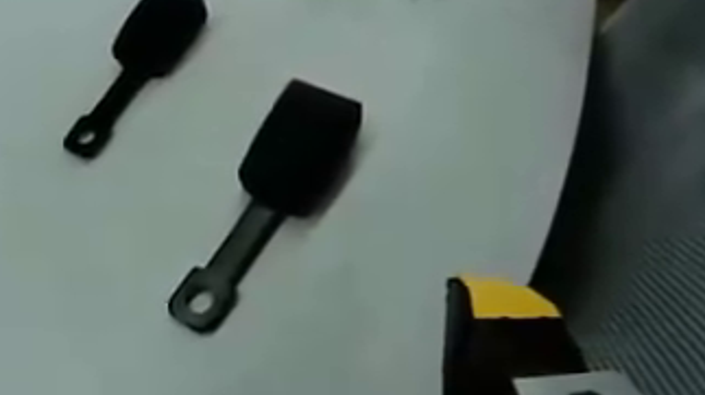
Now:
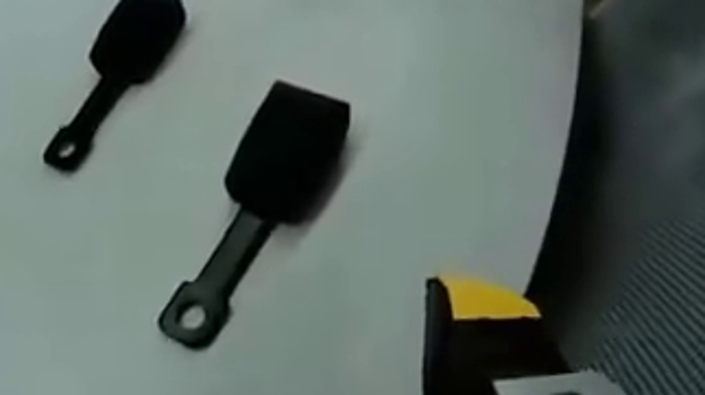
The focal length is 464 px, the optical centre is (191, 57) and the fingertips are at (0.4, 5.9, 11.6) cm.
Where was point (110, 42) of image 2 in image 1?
[132, 36]
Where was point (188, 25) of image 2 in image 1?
[209, 22]
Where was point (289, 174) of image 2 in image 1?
[301, 169]
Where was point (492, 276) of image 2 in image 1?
[507, 275]
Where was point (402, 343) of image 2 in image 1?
[416, 340]
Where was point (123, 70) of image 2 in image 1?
[144, 64]
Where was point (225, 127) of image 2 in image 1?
[241, 122]
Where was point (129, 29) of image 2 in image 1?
[151, 24]
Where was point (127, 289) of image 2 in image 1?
[138, 274]
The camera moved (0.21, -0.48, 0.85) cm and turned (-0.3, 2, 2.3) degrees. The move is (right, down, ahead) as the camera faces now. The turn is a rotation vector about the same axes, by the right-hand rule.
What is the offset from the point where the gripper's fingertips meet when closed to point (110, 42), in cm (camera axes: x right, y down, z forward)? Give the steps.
Same point in image 1: (132, 36)
Lens distortion: small
With the camera's turn undone = (132, 36) rotated by (0.3, -2, -2.3) degrees = (115, 36)
Disparity in y = 36 − 42 = -6 px, too small to triangulate
Depth ≈ 33.0 cm
Right of the camera = (x − centre x) × depth ÷ focal length = (110 − 191) × 33.0 ÷ 464 = -5.8 cm
Down from the camera = (y − centre y) × depth ÷ focal length = (42 − 57) × 33.0 ÷ 464 = -1.1 cm
Offset = (right, down, depth) − fingertips = (-5.8, -1.1, 33.0) − (0.4, 5.9, 11.6) = (-6.2, -7.0, 21.4) cm
Would the fingertips close on that exact spot? no
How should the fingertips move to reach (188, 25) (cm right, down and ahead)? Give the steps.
Same point in image 1: (209, 22)
Lens distortion: small
With the camera's turn undone = (209, 22) rotated by (0.3, -2, -2.3) degrees = (191, 19)
Disparity in y = 19 − 25 = -6 px, too small to triangulate
Depth ≈ 37.0 cm
Right of the camera = (x − centre x) × depth ÷ focal length = (188 − 191) × 37.0 ÷ 464 = -0.2 cm
Down from the camera = (y − centre y) × depth ÷ focal length = (25 − 57) × 37.0 ÷ 464 = -2.6 cm
Offset = (right, down, depth) − fingertips = (-0.2, -2.6, 37.0) − (0.4, 5.9, 11.6) = (-0.6, -8.5, 25.4) cm
Would the fingertips close on that exact spot? no
